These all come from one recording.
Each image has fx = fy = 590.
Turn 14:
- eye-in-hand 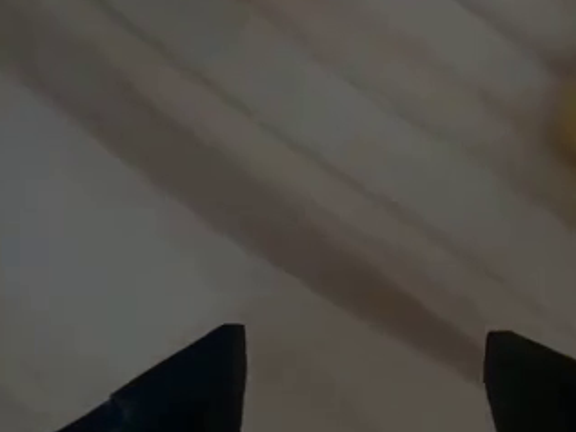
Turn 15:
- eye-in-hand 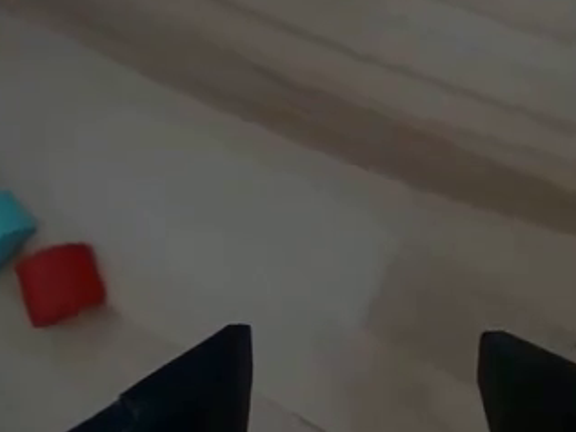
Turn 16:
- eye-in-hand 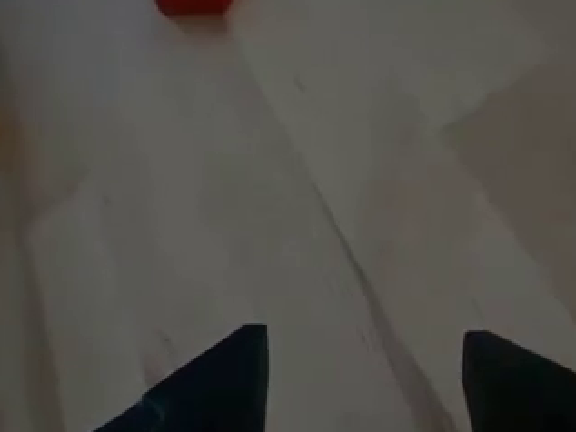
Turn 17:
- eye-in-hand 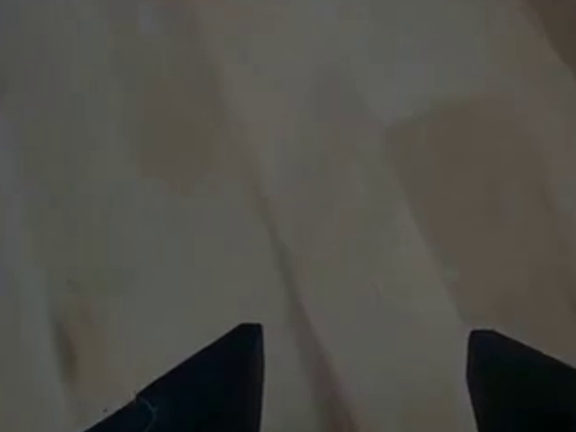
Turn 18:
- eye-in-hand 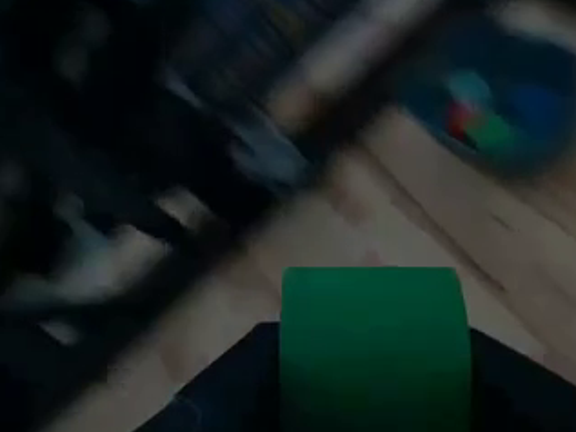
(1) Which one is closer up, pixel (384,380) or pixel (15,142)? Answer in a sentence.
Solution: Between pixel (384,380) and pixel (15,142), the one that comes first in depth is pixel (384,380).
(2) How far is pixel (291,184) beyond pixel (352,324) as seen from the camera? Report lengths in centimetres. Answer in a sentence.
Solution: Pixel (291,184) is more remote from the camera than pixel (352,324) by 53.2 cm.
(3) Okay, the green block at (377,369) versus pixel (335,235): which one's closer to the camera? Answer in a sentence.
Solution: Between the green block at (377,369) and pixel (335,235), the lens is nearest to the green block at (377,369).
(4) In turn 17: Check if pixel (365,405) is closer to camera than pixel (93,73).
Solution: Yep.
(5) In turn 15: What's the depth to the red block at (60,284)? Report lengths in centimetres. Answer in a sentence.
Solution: The scene depth at the red block at (60,284) is 28.1 cm.
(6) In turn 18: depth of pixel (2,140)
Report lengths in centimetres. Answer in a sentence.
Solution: Pixel (2,140) has a depth from the camera of 17.9 cm.
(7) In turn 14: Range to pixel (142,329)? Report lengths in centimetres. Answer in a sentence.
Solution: Pixel (142,329) has a depth from the camera of 25.6 cm.
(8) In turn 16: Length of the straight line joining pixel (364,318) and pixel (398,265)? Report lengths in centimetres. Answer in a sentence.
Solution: distance from pixel (364,318) to pixel (398,265) is roughly 2.1 cm
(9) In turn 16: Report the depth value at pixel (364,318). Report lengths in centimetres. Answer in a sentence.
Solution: By my estimate, pixel (364,318) is 19.1 cm from the camera.
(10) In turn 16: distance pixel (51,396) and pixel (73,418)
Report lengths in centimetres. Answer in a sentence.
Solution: Pixel (51,396) and pixel (73,418) sit about 1.6 cm from each other.
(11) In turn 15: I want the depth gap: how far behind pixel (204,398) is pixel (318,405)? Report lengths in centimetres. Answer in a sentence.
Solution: From the viewpoint, pixel (318,405) is farther than pixel (204,398) by approximately 18.0 cm.
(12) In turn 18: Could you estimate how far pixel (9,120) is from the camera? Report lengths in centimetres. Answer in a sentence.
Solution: Pixel (9,120) has a depth from the camera of 18.1 cm.
